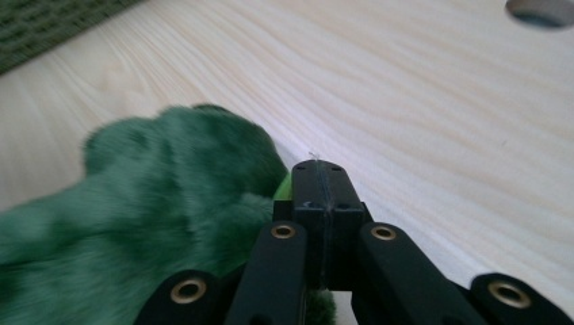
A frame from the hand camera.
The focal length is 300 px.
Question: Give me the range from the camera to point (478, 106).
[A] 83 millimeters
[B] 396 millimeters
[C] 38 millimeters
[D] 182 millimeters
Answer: D

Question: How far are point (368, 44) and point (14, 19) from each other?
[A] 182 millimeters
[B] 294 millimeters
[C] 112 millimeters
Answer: B

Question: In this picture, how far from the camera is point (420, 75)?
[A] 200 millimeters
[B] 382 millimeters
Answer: A

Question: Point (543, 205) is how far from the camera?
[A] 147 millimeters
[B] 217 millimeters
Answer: A

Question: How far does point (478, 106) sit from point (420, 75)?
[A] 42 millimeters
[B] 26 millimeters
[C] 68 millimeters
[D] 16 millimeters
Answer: A

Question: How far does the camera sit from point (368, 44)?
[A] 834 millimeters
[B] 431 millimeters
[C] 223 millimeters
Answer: C

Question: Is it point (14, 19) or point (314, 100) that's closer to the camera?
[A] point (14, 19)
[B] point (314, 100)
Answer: B

